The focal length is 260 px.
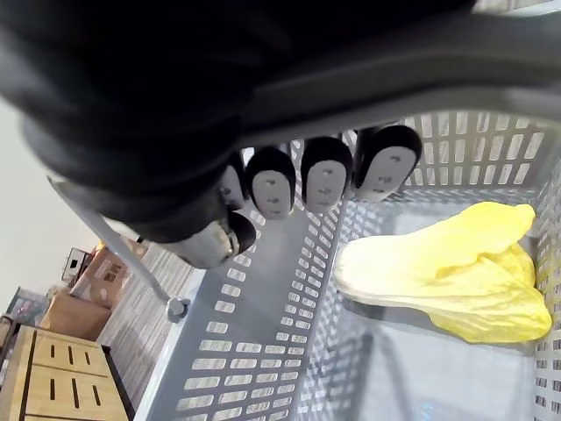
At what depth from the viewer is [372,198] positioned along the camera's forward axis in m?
0.099

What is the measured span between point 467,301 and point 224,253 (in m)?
0.210

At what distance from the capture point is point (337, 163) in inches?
3.21

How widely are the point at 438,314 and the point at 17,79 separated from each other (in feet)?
0.950

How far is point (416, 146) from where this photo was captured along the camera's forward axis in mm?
77

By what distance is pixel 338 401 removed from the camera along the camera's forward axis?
0.265m

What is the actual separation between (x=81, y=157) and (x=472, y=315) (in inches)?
10.48

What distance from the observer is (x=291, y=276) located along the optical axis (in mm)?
253

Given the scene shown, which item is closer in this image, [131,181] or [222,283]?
[131,181]

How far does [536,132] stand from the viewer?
20.3 cm

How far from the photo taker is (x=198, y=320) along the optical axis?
159mm

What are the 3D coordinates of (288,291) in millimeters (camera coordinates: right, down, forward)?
(15, 67, 251)

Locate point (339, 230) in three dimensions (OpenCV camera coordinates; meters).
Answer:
(0.083, 0.012, 0.334)

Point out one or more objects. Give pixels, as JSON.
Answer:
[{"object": "grey basket", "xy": [264, 352]}]

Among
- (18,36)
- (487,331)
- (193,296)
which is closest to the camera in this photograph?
(18,36)

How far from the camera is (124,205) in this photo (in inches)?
2.60

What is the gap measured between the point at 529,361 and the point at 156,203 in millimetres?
298

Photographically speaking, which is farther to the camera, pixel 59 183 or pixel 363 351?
pixel 363 351
